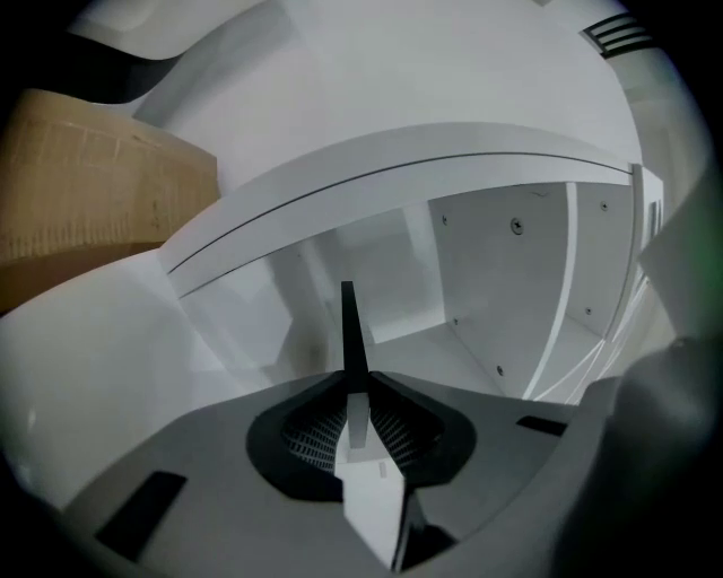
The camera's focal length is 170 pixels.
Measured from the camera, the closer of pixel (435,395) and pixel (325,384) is pixel (435,395).
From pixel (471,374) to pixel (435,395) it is 22.7 cm.
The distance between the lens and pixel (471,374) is 22.0 cm.
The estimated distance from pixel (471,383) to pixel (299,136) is 47.2 cm.
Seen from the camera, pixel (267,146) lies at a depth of 21.4 cm.
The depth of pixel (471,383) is 20.9 cm.
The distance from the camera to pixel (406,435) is 6.4 cm.
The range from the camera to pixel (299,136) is 21.4 cm.
